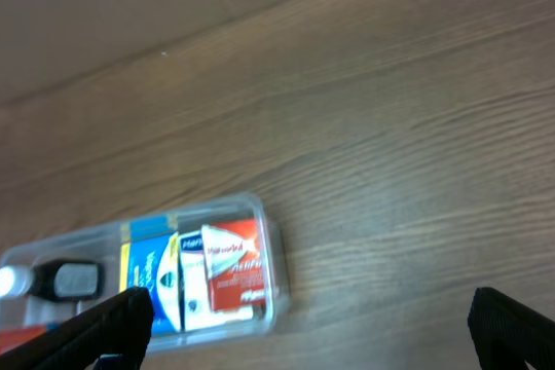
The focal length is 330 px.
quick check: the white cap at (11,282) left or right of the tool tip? left
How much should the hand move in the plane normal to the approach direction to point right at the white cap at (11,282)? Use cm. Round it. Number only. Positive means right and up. (-31, -17)
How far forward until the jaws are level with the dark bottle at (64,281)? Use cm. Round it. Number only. 24
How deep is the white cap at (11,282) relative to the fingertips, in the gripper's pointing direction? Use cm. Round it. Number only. 20
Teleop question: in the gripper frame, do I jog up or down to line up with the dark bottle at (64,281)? down
